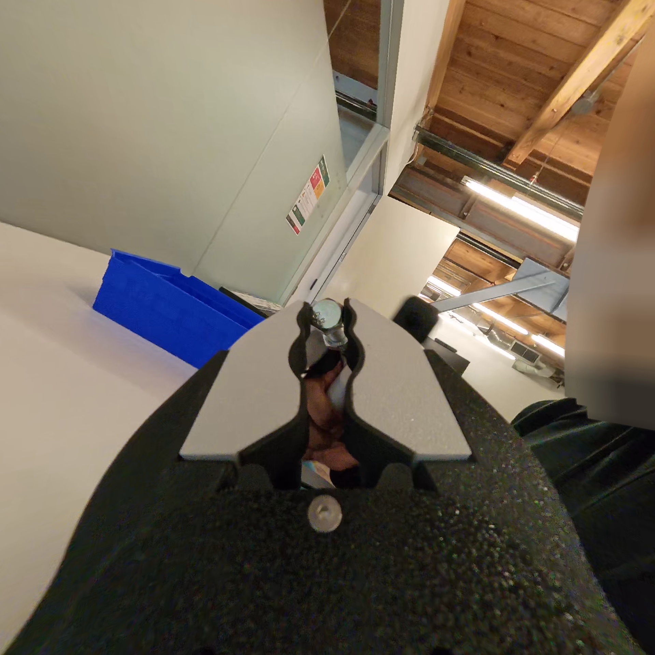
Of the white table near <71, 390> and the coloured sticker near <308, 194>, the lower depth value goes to the white table.
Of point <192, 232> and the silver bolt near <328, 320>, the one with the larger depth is point <192, 232>.
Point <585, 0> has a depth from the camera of 1745 mm.
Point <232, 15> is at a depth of 742 mm.
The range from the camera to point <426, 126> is 3247 mm.
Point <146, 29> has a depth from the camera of 601 mm.
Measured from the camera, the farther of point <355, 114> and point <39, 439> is point <355, 114>.
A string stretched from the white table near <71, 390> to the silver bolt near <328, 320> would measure 280 mm.
